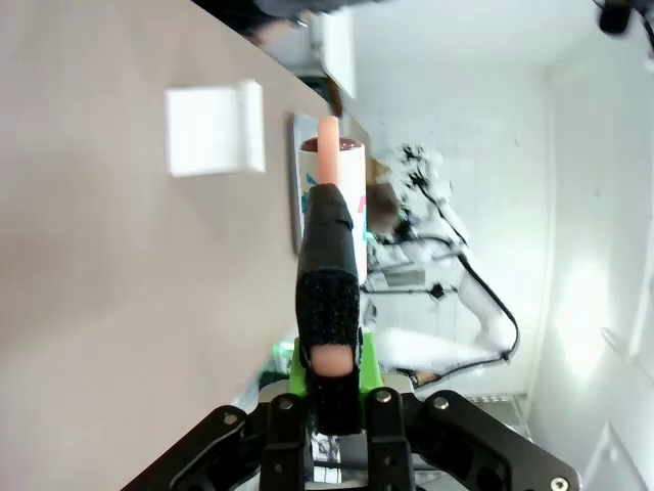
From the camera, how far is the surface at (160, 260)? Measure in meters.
0.389 m

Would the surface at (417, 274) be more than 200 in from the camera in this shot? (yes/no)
no

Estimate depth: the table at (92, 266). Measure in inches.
11.2 in

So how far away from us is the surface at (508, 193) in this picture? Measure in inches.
156.4 in

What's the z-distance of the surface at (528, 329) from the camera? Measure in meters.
4.173 m

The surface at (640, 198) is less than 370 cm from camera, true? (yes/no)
yes

